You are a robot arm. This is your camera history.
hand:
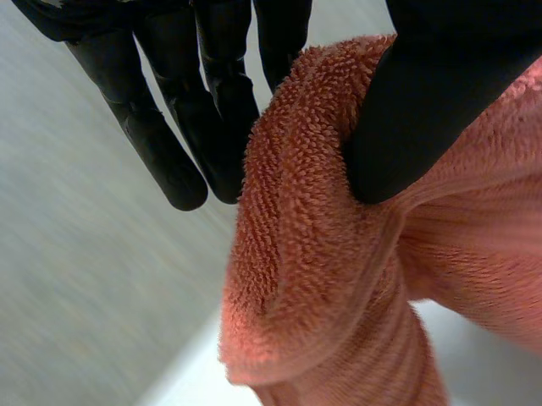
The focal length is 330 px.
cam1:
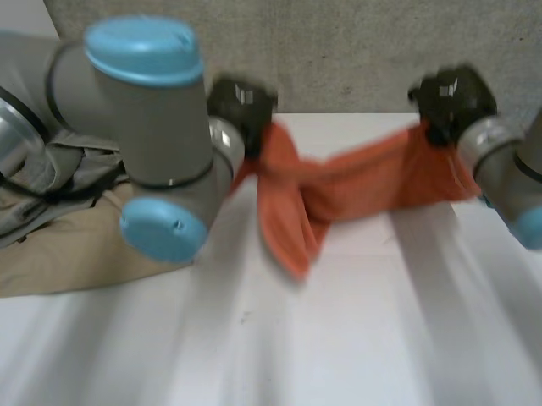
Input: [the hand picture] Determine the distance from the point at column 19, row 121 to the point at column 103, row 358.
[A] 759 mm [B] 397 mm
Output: [B]
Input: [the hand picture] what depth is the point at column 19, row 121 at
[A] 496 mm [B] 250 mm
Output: [A]
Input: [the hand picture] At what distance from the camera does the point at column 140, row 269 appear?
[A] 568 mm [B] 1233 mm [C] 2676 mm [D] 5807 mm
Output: [A]
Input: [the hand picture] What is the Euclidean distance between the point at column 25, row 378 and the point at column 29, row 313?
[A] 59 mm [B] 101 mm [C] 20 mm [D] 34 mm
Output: [B]
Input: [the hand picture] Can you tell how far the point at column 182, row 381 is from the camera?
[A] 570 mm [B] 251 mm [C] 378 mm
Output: [A]
